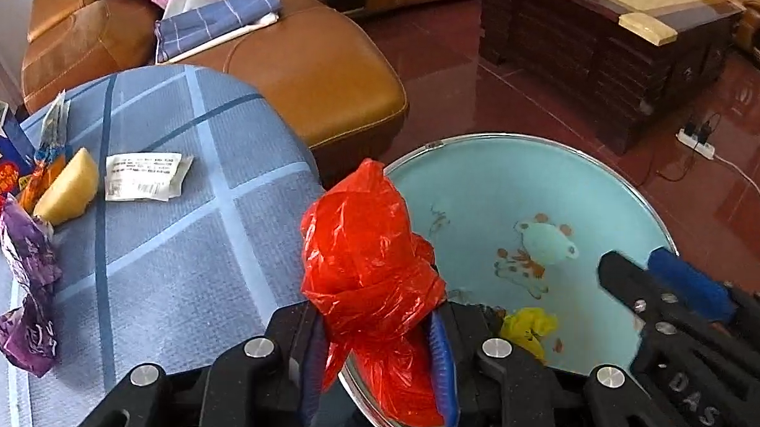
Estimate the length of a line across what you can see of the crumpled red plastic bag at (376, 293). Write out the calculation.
True size ≈ 3.7 cm
Opposite edges: (304, 295), (445, 293)
Size in pixels = sqrt((445 - 304)^2 + (295 - 293)^2) = 141 px
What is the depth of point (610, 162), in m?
1.04
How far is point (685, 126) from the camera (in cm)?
108.2
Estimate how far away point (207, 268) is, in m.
0.19
